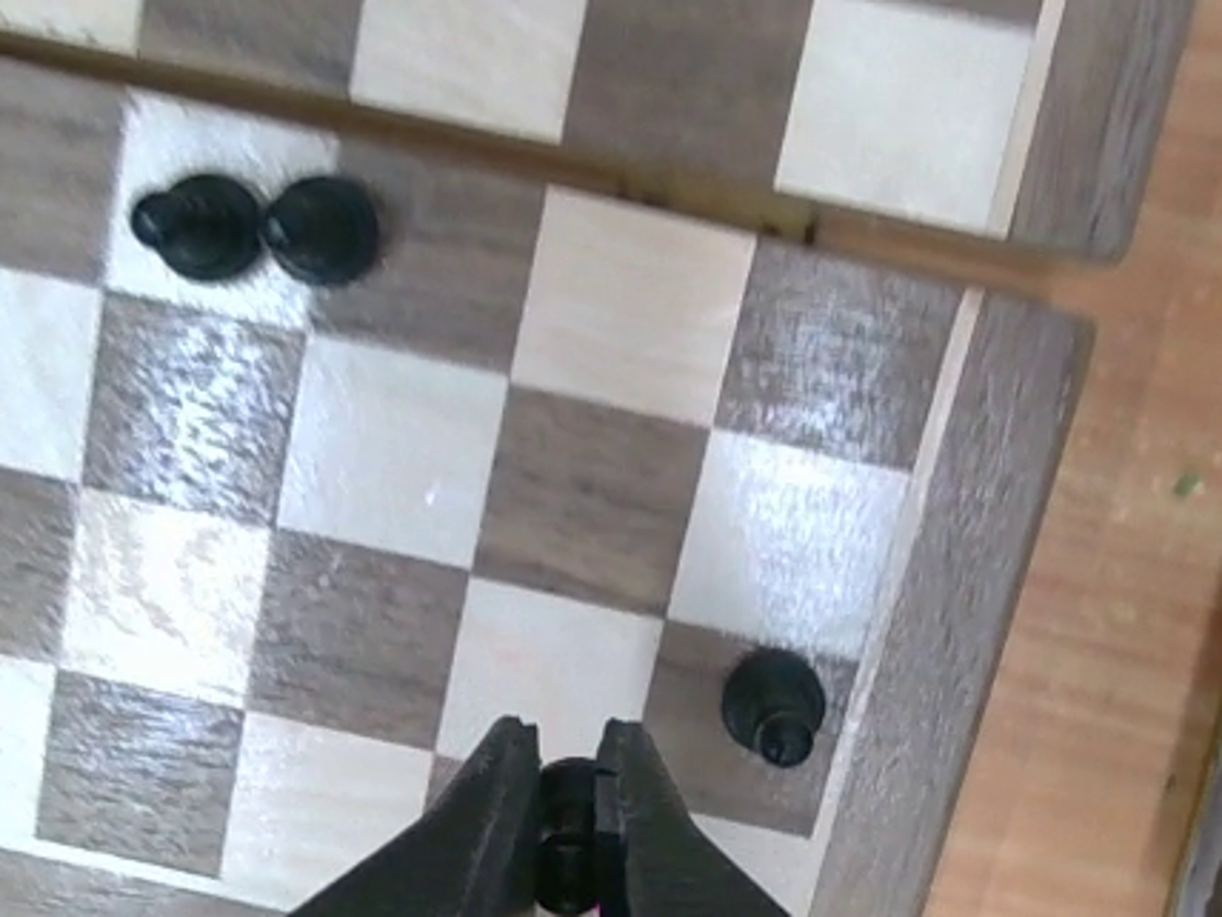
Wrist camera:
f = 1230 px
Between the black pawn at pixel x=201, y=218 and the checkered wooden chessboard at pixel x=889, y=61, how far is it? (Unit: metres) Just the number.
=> 0.098
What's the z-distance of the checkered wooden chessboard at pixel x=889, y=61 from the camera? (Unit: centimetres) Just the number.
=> 17.0
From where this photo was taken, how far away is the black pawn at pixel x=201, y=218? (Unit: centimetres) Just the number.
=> 17.1
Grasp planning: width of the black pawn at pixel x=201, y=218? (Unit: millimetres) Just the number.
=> 17
